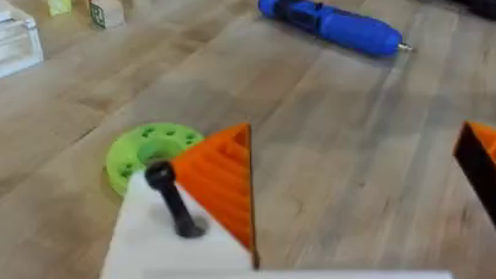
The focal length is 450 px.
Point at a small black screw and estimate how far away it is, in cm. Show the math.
Pixel: (172, 197)
Edge pixels: (154, 163), (192, 237)
Apparent size = √((192 - 154)² + (237 - 163)²) = 83 px
True size ≈ 2.5 cm
Distance = focal length × true size / apparent size = 450 × 2.5 / 83 = 13.6 cm
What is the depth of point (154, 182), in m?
0.13
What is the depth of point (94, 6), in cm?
58.1
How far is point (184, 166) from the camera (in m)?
0.17
